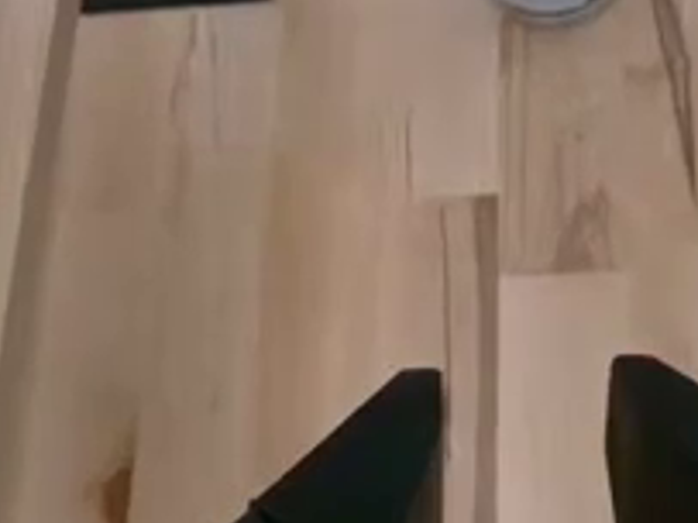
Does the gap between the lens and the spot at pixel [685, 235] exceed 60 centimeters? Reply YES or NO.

NO

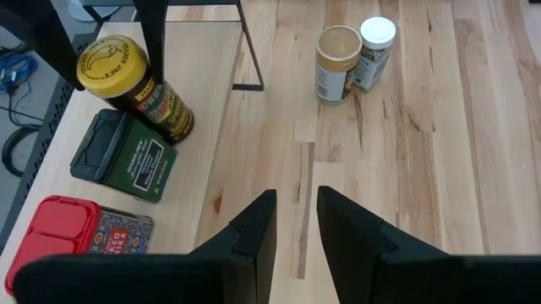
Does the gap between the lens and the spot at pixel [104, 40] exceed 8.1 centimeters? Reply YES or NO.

YES

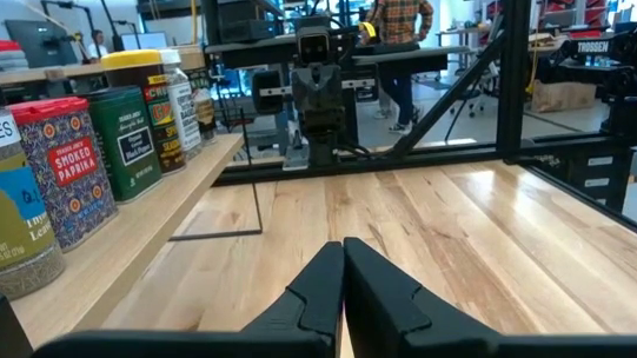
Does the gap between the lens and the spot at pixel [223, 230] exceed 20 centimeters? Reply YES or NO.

YES

